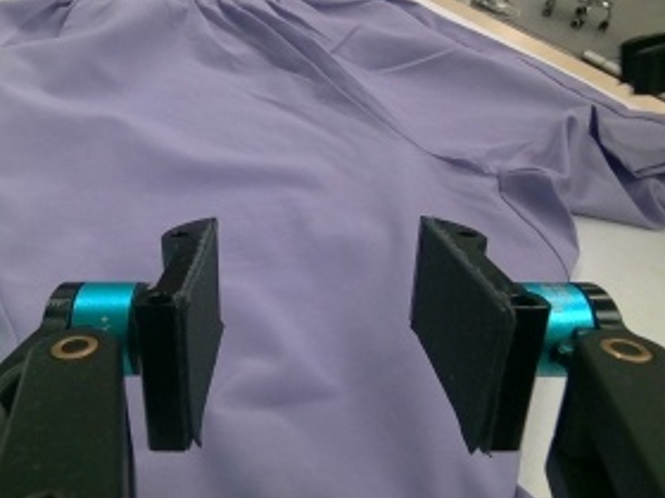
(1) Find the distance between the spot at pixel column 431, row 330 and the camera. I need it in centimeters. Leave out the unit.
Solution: 10.5
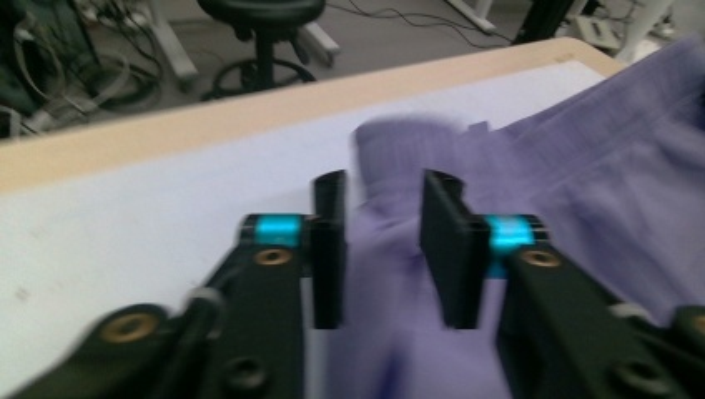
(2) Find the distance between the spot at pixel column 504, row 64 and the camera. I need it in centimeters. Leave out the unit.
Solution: 37.3
